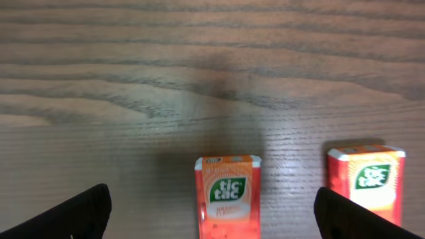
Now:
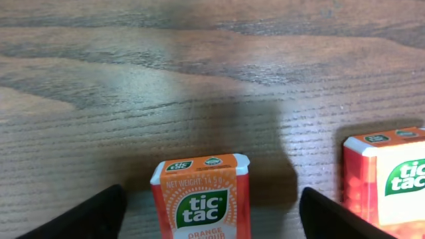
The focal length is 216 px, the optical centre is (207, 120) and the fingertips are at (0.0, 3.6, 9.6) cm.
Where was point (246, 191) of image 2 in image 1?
[258, 179]
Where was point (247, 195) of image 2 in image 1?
[258, 182]
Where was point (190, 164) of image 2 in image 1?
[220, 159]
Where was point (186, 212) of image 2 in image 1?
[217, 191]
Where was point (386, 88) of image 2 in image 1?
[357, 116]
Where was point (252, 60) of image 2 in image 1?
[265, 92]
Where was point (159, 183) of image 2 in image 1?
[201, 169]
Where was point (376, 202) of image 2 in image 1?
[349, 194]
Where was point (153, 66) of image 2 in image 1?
[195, 92]
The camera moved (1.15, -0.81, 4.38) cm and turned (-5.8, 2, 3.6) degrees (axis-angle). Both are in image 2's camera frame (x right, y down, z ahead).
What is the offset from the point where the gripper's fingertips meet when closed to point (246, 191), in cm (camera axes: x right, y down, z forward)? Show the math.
Match in image 1: (258, 179)
Lens distortion: small
Without the rotation = (258, 179) rotated by (5.8, -2, -3.6) degrees = (252, 153)
Shift in y = 153 - 191 = -38 px
Pixels from centre = 153 - 120 = 33 px
Depth = (focal length * move down - pixels from centre * move ahead) / shift = (216 * (-0.81) - 33 * 4.38) / (-38) = (-174.96 - 144.54) / (-38) = -319.5 / (-38) = 8.4 cm
Right of the camera = (x - centre x) * depth / focal length = (246 - 207) * 8.4 / 216 = 1.5 cm
Down from the camera = (y - centre y) * depth / focal length = (191 - 120) * 8.4 / 216 = 2.8 cm
From the fingertips = (right, down, depth) - fingertips = (1.5, 2.8, 8.4) - (0.0, 3.6, 9.6) = (1.5, -0.8, -1.2) cm
If I closed now, would that point be between the fingertips? maybe
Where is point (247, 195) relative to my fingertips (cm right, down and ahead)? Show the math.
Match in image 1: (258, 182)
Lens distortion: small
Without the rotation = (258, 182) rotated by (5.8, -2, -3.6) degrees = (252, 156)
Shift in y = 156 - 195 = -39 px
Pixels from centre = 156 - 120 = 36 px
Depth = (focal length * move down - pixels from centre * move ahead) / shift = (216 * (-0.81) - 36 * 4.38) / (-39) = (-174.96 - 157.68) / (-39) = -332.64 / (-39) = 8.5 cm
Right of the camera = (x - centre x) * depth / focal length = (247 - 207) * 8.5 / 216 = 1.6 cm
Down from the camera = (y - centre y) * depth / focal length = (195 - 120) * 8.5 / 216 = 3.0 cm
From the fingertips = (right, down, depth) - fingertips = (1.6, 3.0, 8.5) - (0.0, 3.6, 9.6) = (1.6, -0.6, -1.1) cm
If I closed now, would that point be between the fingertips? yes
